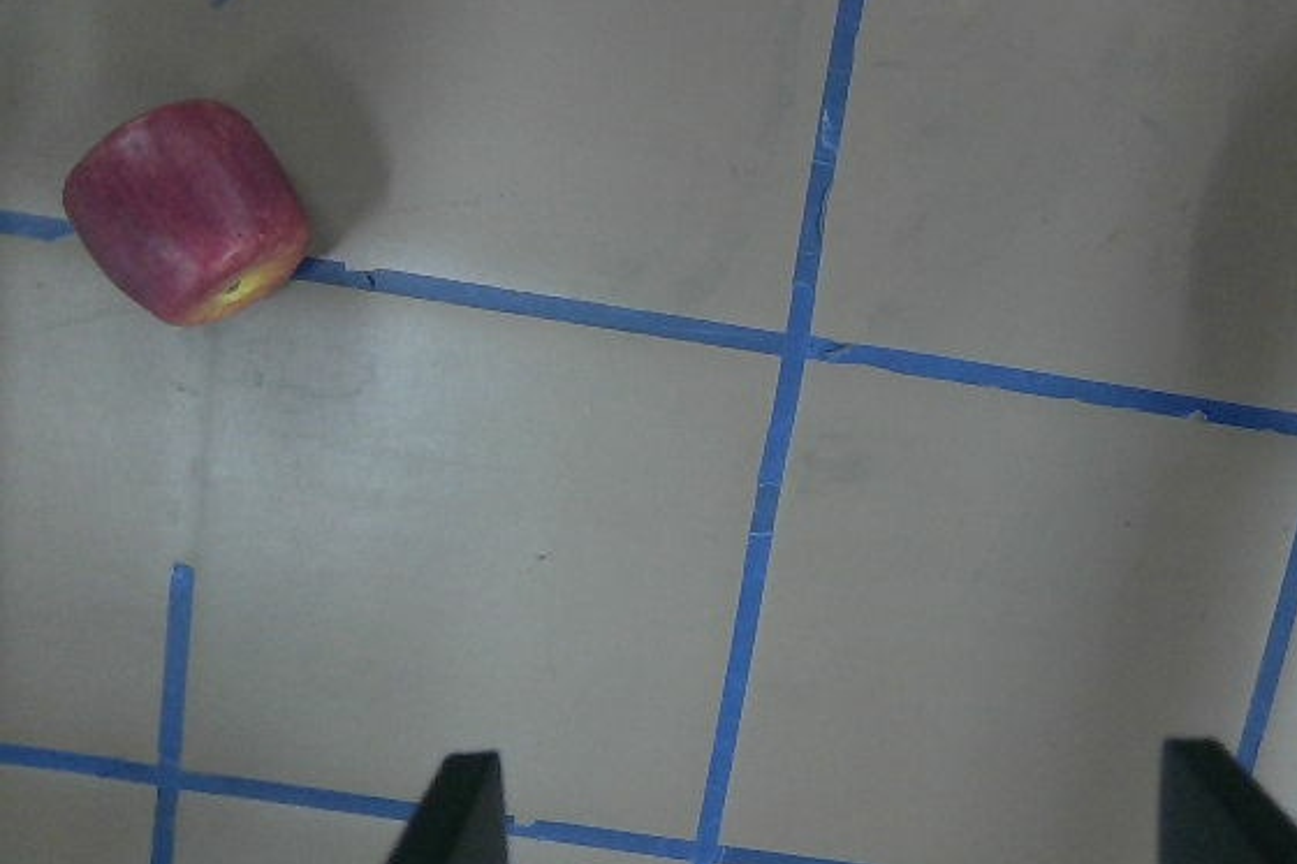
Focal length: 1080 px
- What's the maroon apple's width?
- My estimate is 7 cm.
